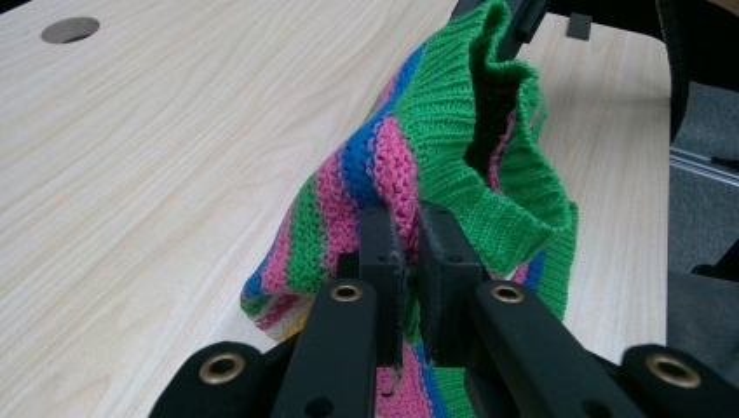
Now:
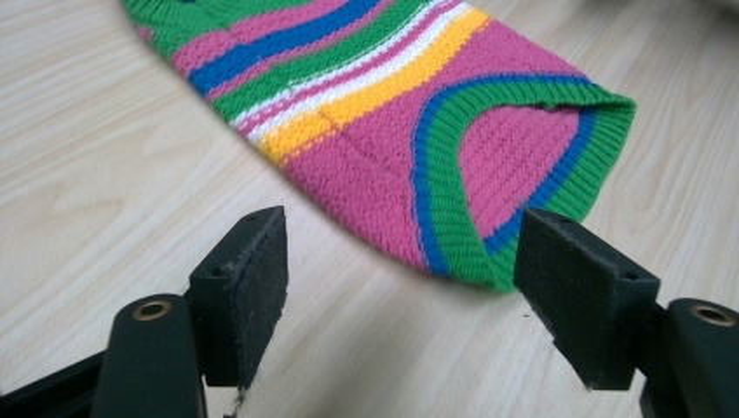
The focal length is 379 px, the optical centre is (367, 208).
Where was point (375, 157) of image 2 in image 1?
hidden
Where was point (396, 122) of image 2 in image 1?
hidden
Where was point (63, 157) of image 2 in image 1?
[56, 350]
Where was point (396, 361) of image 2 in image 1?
out of view
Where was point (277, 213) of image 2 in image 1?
on the gripper
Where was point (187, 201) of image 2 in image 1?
[160, 361]
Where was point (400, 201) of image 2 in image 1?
hidden
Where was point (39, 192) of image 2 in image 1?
[41, 387]
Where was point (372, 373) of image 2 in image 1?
out of view
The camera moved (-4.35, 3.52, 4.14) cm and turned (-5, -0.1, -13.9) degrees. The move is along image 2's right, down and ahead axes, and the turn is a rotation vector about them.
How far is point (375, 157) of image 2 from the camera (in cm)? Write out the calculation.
Match in image 1: hidden, so can't triangulate
Estimated depth ≈ 15.8 cm
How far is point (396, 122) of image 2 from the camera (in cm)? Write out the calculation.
Match in image 1: hidden, so can't triangulate
Estimated depth ≈ 17.0 cm
